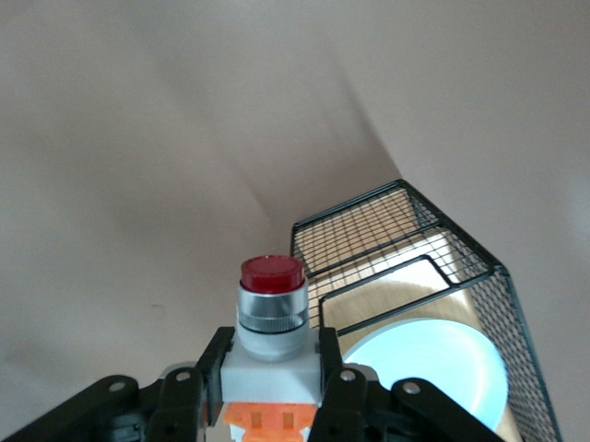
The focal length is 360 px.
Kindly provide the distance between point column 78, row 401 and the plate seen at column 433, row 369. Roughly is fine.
333 mm.
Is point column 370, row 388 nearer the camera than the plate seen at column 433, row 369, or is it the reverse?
Point column 370, row 388.
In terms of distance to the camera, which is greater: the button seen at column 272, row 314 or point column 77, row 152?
Point column 77, row 152.
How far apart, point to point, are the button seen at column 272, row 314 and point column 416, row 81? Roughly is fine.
383 mm.
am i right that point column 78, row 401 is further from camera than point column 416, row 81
No.
